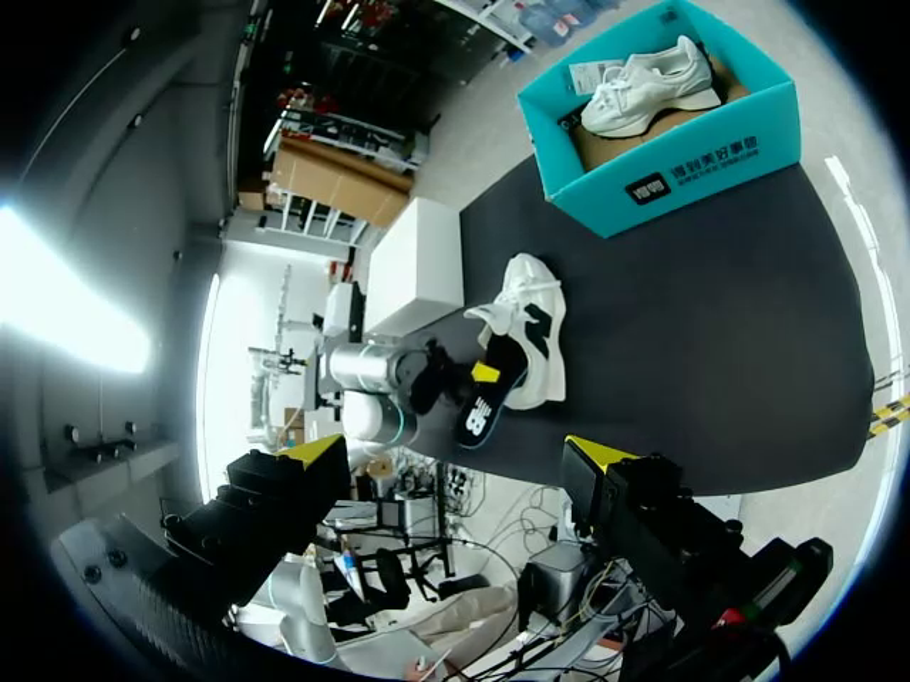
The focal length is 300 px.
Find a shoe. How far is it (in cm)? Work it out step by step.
Location: (526, 313)
Edge pixels: (503, 278), (558, 402)
Span in pixels = √((558 - 503)² + (402 - 278)²) = 136 px
Actual span ≈ 24.2 cm
Distance from the camera = focal length × actual span / span in pixels = 300 × 24.2 / 136 = 53.4 cm
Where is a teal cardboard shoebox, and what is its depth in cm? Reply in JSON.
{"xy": [614, 185], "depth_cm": 31.1}
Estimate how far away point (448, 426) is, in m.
0.770
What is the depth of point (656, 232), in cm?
36.7
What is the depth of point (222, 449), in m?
3.247
